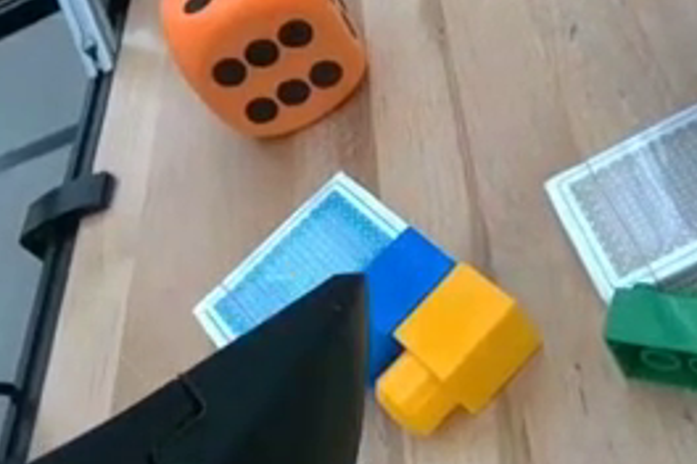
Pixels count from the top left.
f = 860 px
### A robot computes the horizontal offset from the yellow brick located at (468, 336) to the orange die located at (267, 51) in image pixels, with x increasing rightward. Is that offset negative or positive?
negative

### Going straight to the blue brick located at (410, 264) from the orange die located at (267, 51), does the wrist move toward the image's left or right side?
right

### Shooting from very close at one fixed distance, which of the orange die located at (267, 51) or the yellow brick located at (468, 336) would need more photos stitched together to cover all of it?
the orange die

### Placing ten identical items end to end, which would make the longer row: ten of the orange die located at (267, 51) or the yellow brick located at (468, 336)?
the orange die

